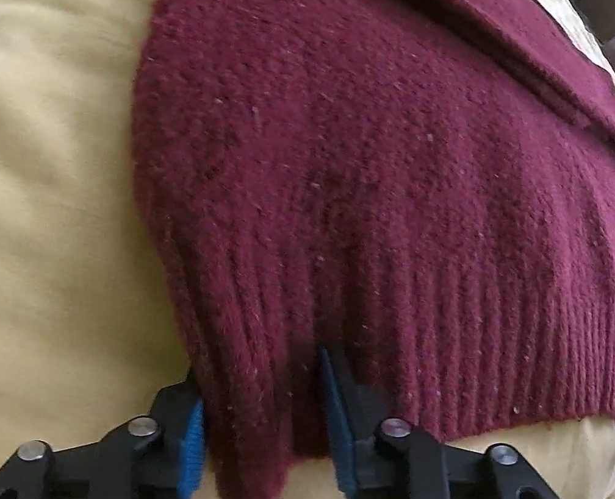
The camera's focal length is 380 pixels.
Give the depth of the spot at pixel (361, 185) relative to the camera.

about 131 mm

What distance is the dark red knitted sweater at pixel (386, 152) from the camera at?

about 139 mm

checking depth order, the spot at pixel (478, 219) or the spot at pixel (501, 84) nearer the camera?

the spot at pixel (478, 219)

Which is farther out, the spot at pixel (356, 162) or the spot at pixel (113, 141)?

the spot at pixel (356, 162)

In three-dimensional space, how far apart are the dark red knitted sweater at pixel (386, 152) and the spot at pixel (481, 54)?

about 133 mm

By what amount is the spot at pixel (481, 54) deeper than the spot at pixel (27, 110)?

about 101 mm

